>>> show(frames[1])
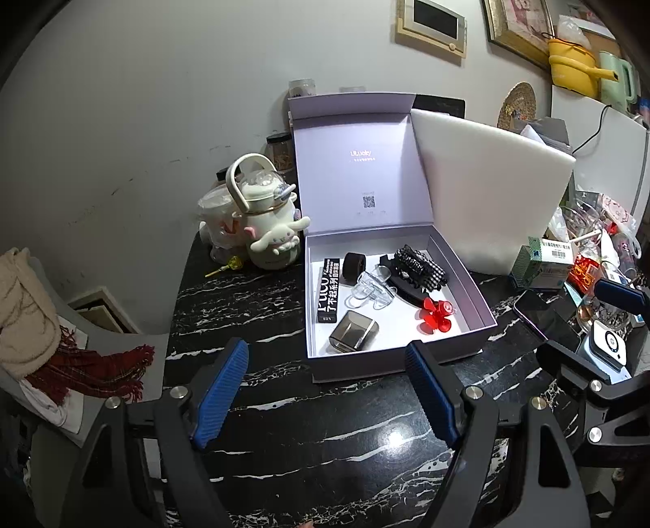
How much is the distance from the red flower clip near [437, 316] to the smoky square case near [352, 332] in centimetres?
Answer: 12.2 centimetres.
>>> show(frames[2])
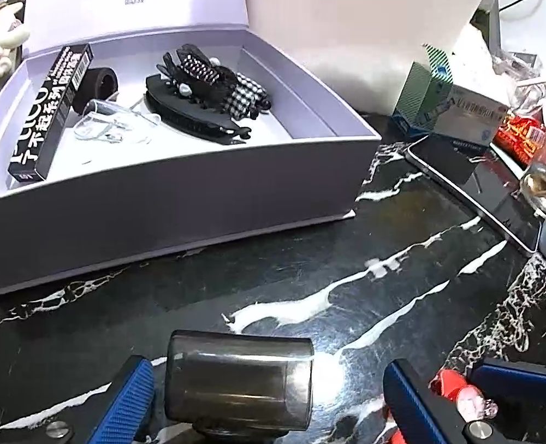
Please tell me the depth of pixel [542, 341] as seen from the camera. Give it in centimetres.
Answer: 16.4 centimetres.
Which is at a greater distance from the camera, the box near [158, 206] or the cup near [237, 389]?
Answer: The box.
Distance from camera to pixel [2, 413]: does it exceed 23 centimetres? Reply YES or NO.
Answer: NO.
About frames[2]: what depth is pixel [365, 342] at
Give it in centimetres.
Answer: 14.8 centimetres.
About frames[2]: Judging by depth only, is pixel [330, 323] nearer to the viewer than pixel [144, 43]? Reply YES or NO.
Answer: YES.
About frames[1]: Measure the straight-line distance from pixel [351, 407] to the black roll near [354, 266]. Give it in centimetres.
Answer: 19.7 centimetres.
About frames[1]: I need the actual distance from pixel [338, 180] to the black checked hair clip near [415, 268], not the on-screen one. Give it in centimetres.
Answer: 18.8 centimetres.
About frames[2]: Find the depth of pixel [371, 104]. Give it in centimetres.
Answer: 32.3 centimetres.
